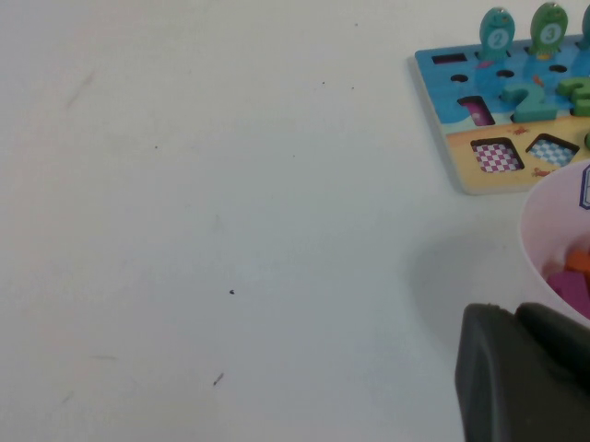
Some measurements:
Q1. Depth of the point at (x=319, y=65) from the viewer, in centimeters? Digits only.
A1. 51.6

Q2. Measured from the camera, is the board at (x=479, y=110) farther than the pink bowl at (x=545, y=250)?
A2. yes

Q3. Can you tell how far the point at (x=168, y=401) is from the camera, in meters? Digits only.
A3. 0.286

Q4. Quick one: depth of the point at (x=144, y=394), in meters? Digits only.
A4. 0.290

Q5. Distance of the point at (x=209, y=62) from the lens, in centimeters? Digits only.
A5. 53.6

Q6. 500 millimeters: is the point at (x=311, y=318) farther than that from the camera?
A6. no

